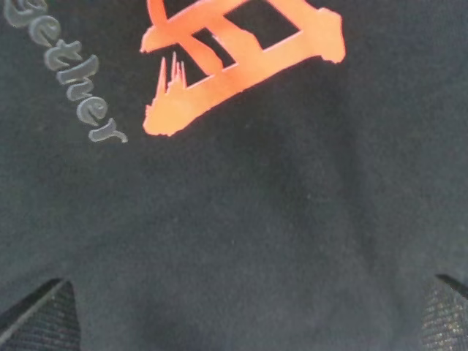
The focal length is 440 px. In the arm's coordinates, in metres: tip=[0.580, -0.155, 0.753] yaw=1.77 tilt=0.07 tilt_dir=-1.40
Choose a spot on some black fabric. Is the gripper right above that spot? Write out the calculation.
Black fabric: at (293, 222)
Where the gripper would land: (252, 238)
Gap right in the picture ≈ 0.014 m
Gap up in the picture ≈ 0.006 m
Picture right, in the arm's axes = (cos(yaw), sin(yaw)) = (cos(1.77), sin(1.77)) = (-0.198, 0.980)
Picture up, in the arm's axes = (-sin(yaw), cos(yaw)) = (-0.980, -0.198)
Move = gap right · picture right + gap up · picture up = 0.014 · (-0.198, 0.980) + 0.006 · (-0.980, -0.198) = (-0.009, 0.013) m
Target = tip + move = (0.580, -0.155) + (-0.009, 0.013) = (0.571, -0.142) m
Distance to move = √((-0.009)² + 0.013²) = 0.016 m
Lined up (within 0.02 m)? 0.016 < 0.02, so yes
